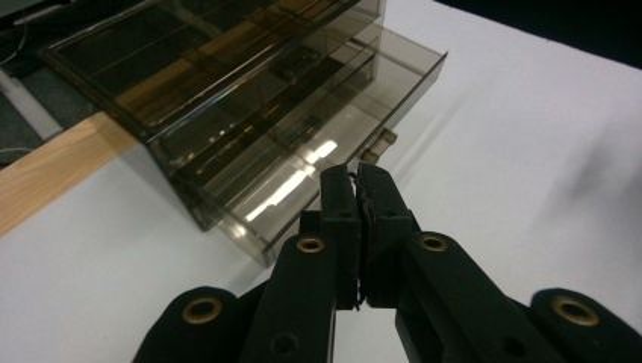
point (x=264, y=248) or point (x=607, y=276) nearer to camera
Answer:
That's point (x=264, y=248).
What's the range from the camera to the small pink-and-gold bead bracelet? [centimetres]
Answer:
The camera can't see the small pink-and-gold bead bracelet from here.
